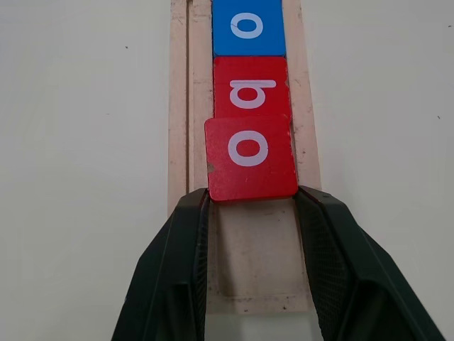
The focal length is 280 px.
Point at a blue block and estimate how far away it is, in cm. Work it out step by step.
Position in the image: (240, 37)
Edges: (213, 28), (283, 28)
Size in pixels = 283 - 213 = 70 px
Real size ≈ 2.9 cm
Depth = focal length * real size / size in pixels = 280 * 2.9 / 70 = 11.6 cm
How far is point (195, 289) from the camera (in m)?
0.060
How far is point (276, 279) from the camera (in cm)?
9.7
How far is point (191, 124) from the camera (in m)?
0.111
